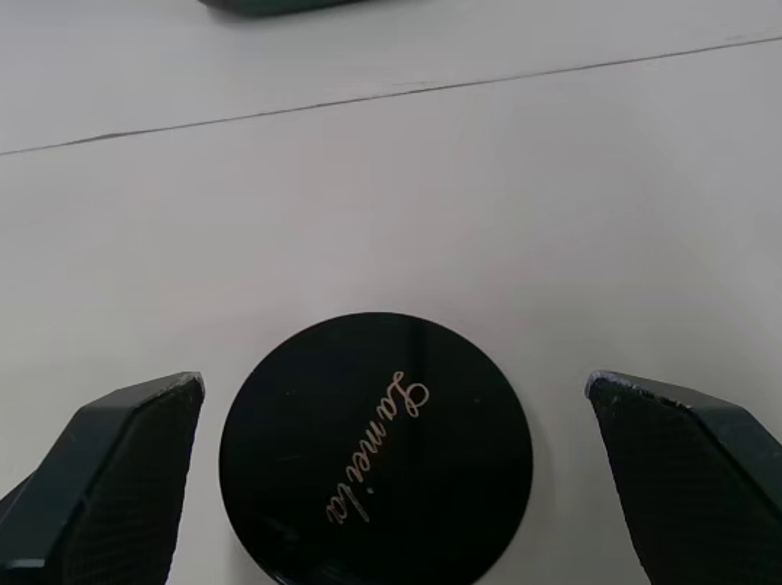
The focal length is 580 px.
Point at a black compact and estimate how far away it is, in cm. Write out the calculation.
Pixel: (377, 456)
Opposite edges: (220, 464), (531, 464)
Size in the image = 531 − 220 = 311 px
Real size ≈ 5.0 cm
Distance from the camera = focal length × real size / size in the image = 580 × 5.0 / 311 = 9.3 cm
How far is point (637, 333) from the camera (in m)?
0.123
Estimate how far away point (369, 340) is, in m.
0.099
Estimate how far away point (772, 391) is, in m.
0.114
